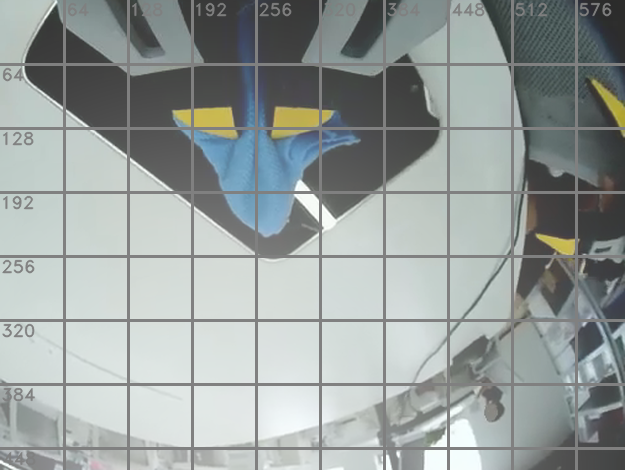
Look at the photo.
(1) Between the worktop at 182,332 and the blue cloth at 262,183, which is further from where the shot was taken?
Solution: Looks like the worktop.
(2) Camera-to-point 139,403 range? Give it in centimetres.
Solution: It's about 33.2 cm away.
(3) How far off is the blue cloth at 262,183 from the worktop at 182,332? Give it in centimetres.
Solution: Somewhere around 18.4 cm.
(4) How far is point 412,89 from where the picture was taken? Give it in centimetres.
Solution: I'd estimate 13.0 cm.
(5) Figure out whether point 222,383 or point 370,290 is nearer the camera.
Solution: I'd say point 370,290.
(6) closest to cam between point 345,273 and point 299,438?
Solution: Point 345,273 is closer.
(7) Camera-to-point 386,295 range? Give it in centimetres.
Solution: Close to 25.0 cm.
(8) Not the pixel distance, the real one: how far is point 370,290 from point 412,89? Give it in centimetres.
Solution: It's about 17.5 cm.
